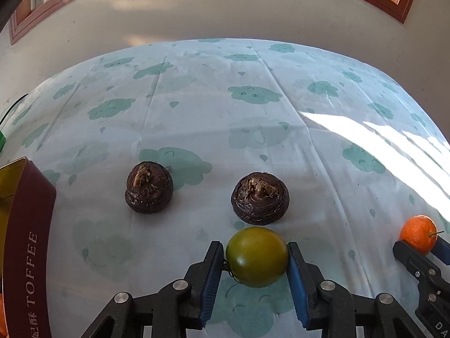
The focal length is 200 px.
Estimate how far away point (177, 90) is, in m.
0.216
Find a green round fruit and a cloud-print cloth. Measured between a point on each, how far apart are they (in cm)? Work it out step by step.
Green round fruit: pixel (257, 257), depth ≈ 10.1 cm
Cloud-print cloth: pixel (252, 120), depth ≈ 20.0 cm
Offset across the image ≈ 11.0 cm
Depth offset = 20.0 − 10.1 = 9.9 cm
Total distance = √(offset across the image² + depth offset²) = √(11.0² + 9.9²) = 14.8 cm
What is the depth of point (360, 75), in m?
0.361
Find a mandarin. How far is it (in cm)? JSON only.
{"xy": [417, 232], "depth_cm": 12.7}
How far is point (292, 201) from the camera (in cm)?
15.7
